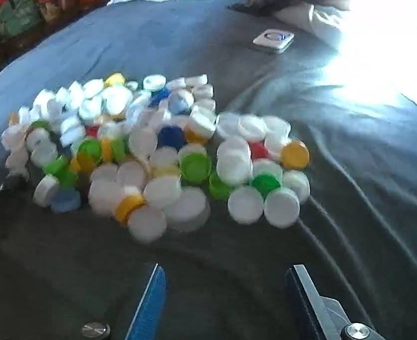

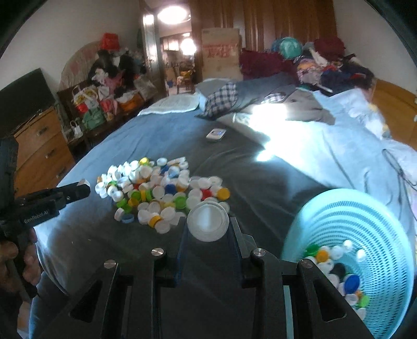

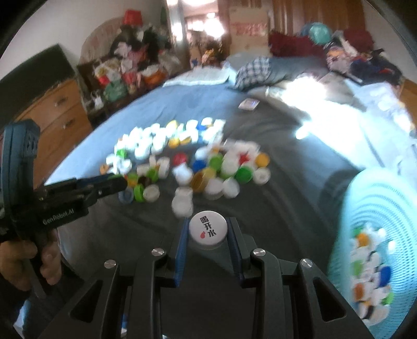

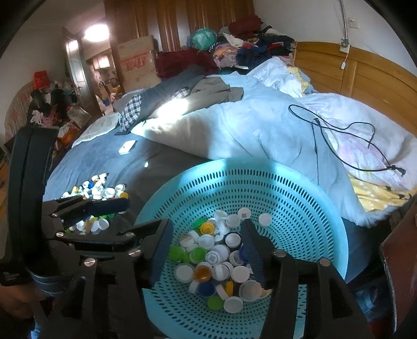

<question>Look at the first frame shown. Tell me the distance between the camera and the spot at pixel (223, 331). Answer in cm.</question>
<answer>19</answer>
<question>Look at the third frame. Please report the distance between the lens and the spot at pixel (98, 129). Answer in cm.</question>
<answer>55</answer>
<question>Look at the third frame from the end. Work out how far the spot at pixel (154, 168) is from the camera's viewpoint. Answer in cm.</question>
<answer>48</answer>
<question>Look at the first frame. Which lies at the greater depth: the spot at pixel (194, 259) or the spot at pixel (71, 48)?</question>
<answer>spot at pixel (71, 48)</answer>
